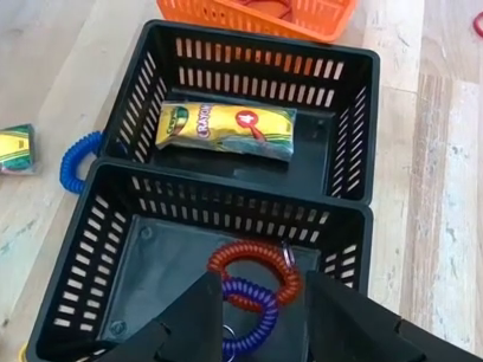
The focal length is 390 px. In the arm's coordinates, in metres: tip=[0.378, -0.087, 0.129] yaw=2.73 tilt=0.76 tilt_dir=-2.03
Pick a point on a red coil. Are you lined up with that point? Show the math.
Red coil: pixel (242, 250)
Where the gripper would land if lowered vertically: (234, 334)
Gap right in the picture ≈ 0.006 m
Gap up in the picture ≈ 0.049 m
Picture right, in the arm's axes = (cos(yaw), sin(yaw)) = (cos(2.73), sin(2.73)) = (-0.916, 0.400)
Picture up, in the arm's axes = (-sin(yaw), cos(yaw)) = (-0.400, -0.916)
Move = gap right · picture right + gap up · picture up = 0.006 · (-0.916, 0.400) + 0.049 · (-0.400, -0.916) = (-0.025, -0.042) m
New position = tip + move = (0.378, -0.087) + (-0.025, -0.042) = (0.353, -0.129) m
Distance to move = √((-0.025)² + (-0.042)²) = 0.049 m
Lined up (within 0.02 m)? 0.049 ≥ 0.02, so no
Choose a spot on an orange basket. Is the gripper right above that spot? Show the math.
Orange basket: pixel (258, 21)
Where the gripper would land if lowered vertically: (234, 334)
Gap right in the picture ≈ 0.016 m
Gap up in the picture ≈ 0.196 m
Picture right, in the arm's axes = (cos(yaw), sin(yaw)) = (cos(2.73), sin(2.73)) = (-0.916, 0.400)
Picture up, in the arm's axes = (-sin(yaw), cos(yaw)) = (-0.400, -0.916)
Move = gap right · picture right + gap up · picture up = 0.016 · (-0.916, 0.400) + 0.196 · (-0.400, -0.916) = (-0.093, -0.173) m
New position = tip + move = (0.378, -0.087) + (-0.093, -0.173) = (0.285, -0.260) m
Distance to move = √((-0.093)² + (-0.173)²) = 0.196 m
Lined up (within 0.02 m)? 0.196 ≥ 0.02, so no
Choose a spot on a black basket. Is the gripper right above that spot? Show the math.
Black basket: pixel (197, 64)
Where the gripper would land if lowered vertically: (234, 334)
Gap right in the picture ≈ -0.026 m
Gap up in the picture ≈ 0.182 m
Picture right, in the arm's axes = (cos(yaw), sin(yaw)) = (cos(2.73), sin(2.73)) = (-0.916, 0.400)
Picture up, in the arm's axes = (-sin(yaw), cos(yaw)) = (-0.400, -0.916)
Move = gap right · picture right + gap up · picture up = -0.026 · (-0.916, 0.400) + 0.182 · (-0.400, -0.916) = (-0.049, -0.177) m
New position = tip + move = (0.378, -0.087) + (-0.049, -0.177) = (0.329, -0.264) m
Distance to move = √((-0.049)² + (-0.177)²) = 0.184 m
Lined up (within 0.02 m)? 0.184 ≥ 0.02, so no
